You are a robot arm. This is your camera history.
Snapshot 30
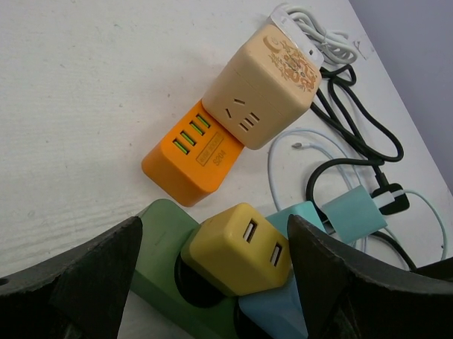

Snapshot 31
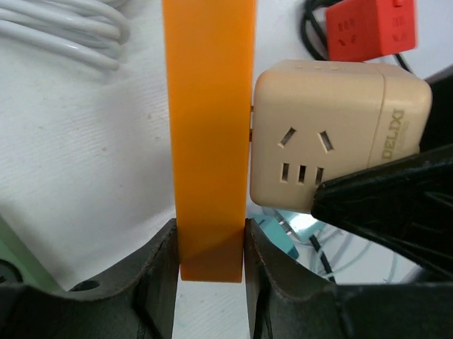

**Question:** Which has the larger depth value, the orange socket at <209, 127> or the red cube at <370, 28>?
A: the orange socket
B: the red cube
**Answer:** B

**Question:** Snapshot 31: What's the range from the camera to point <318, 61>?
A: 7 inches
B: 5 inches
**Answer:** B

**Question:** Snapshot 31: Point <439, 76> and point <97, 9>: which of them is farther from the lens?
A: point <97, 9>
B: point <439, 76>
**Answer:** A

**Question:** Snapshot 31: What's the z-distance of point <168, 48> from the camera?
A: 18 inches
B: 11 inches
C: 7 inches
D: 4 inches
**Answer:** D

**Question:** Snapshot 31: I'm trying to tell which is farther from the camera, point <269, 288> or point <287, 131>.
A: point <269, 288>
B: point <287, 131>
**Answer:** B

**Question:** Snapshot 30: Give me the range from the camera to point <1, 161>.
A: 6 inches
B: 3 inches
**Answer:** A

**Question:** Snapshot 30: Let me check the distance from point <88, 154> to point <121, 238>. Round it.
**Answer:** 3 inches

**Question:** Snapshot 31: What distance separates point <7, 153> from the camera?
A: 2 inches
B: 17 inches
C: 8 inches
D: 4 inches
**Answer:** C

